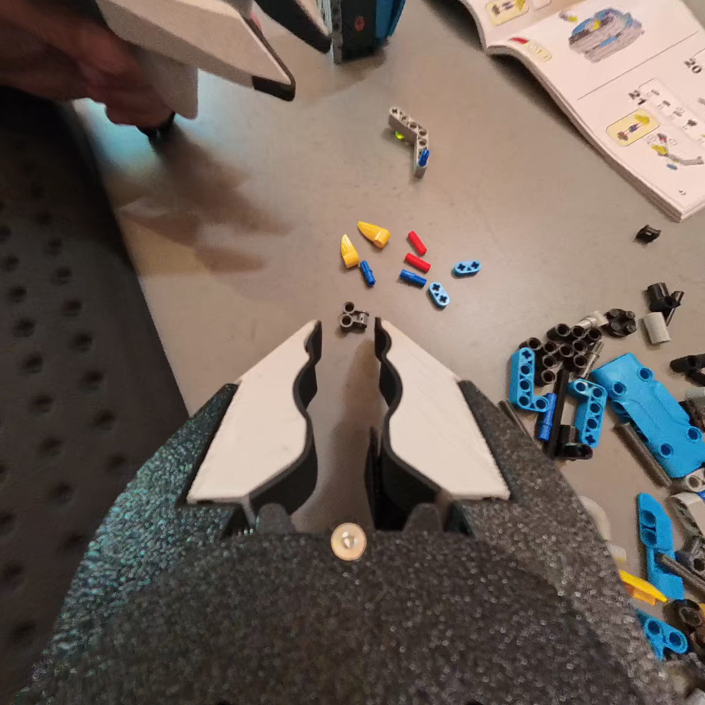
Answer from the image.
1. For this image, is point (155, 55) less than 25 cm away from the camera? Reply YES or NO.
YES
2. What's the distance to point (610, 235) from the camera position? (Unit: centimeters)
Somewhere near 17.9 cm.
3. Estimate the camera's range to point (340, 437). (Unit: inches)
5.9 in or so.
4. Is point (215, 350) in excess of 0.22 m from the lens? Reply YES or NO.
NO
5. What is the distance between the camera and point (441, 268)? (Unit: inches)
It's roughly 6.9 in from the lens.
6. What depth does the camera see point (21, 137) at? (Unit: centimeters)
Point (21, 137) sits about 18.7 cm away.
